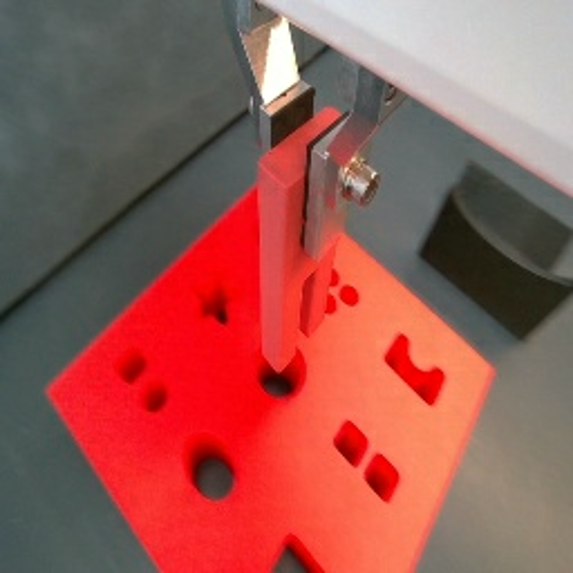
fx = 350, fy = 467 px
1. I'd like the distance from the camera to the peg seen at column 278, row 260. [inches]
5.5 in, roughly.
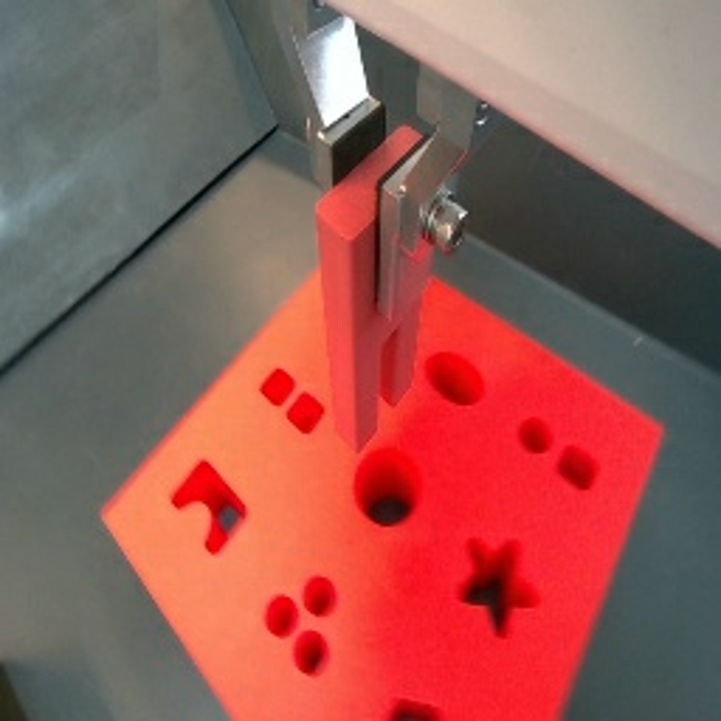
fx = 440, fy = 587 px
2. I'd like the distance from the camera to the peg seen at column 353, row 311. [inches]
5.4 in, roughly.
